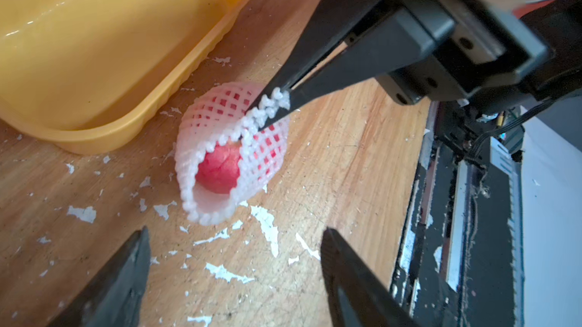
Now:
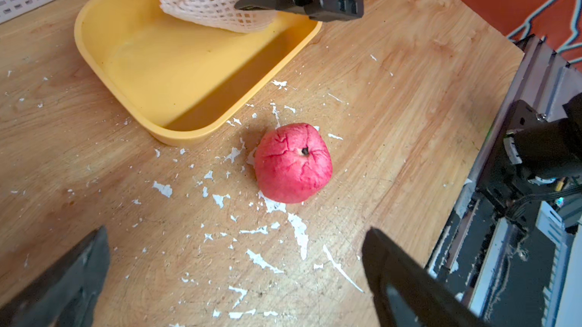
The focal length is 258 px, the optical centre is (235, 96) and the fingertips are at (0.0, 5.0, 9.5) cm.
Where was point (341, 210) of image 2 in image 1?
[309, 189]
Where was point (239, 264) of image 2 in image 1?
[197, 286]
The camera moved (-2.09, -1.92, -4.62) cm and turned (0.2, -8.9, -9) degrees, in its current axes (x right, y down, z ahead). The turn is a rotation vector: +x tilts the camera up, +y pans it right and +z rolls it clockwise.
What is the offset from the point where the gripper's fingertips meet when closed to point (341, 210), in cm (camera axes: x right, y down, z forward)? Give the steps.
In image 1: (309, 189)
Lens distortion: small
Without the rotation = (309, 189) rotated by (-0.2, 8.9, 9) degrees = (338, 209)
Disparity in x = 338 - 341 = -3 px, too small to triangulate
Depth by eye ~ 27.1 cm
Right of the camera ~ 11.1 cm
Down from the camera ~ 11.3 cm
From the fingertips = (right, down, depth) - fingertips = (11.1, 11.3, 27.1) - (0.0, 5.0, 9.5) = (11.1, 6.3, 17.6) cm
Between the fingers? no
